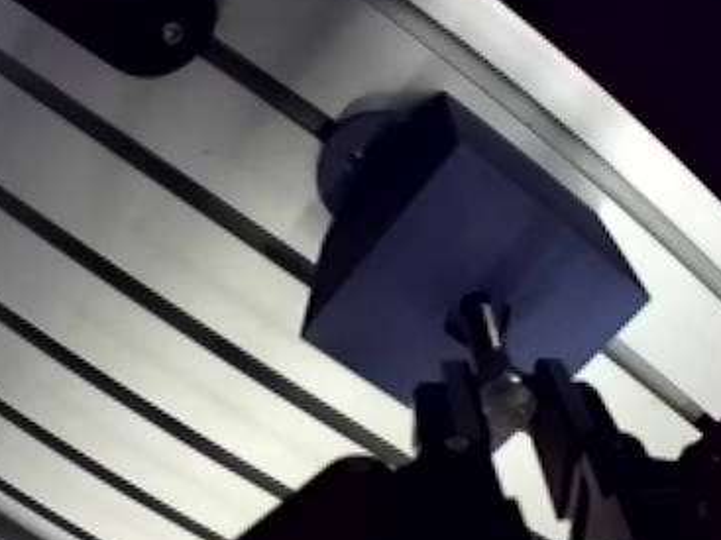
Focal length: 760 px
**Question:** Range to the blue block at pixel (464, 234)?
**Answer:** 8.1 inches

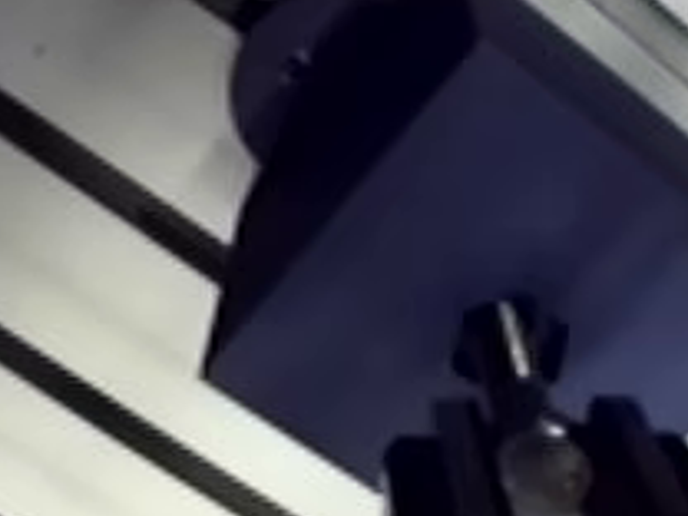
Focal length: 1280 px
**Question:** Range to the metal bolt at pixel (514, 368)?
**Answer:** 7.5 inches

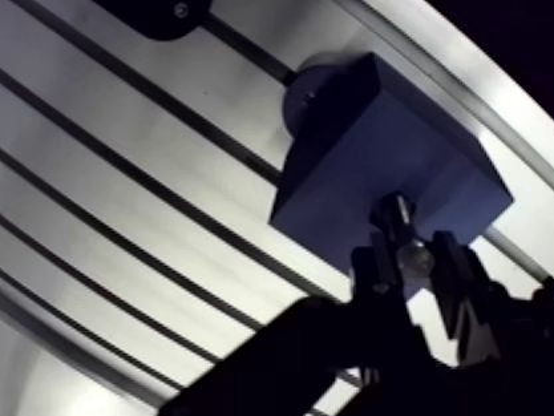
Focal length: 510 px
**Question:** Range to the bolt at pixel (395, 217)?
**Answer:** 7.4 inches

